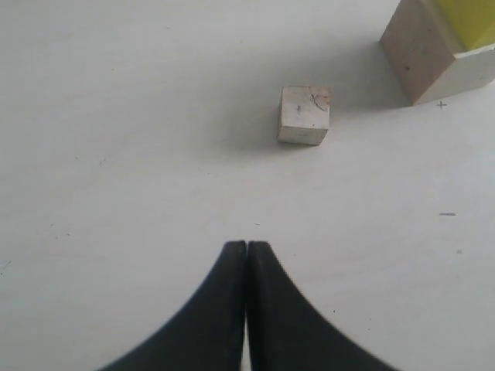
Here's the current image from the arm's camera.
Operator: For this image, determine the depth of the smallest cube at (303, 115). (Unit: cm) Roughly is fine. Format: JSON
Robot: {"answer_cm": 32}
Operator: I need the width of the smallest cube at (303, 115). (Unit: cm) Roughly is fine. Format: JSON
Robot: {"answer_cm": 4}
